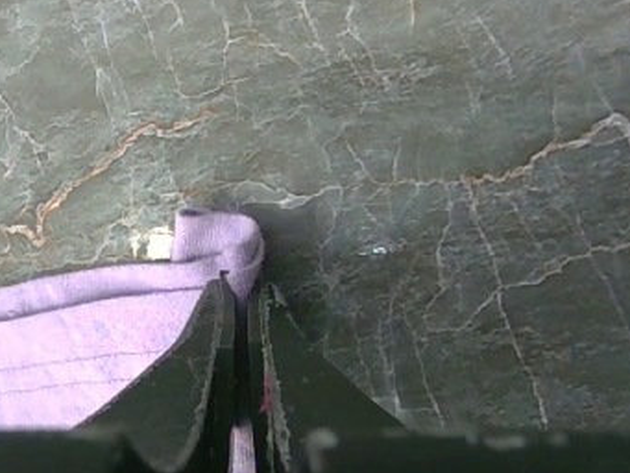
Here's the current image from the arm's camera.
Is a lavender t-shirt in the frame? Write 1 for yes and 0 for no. 1
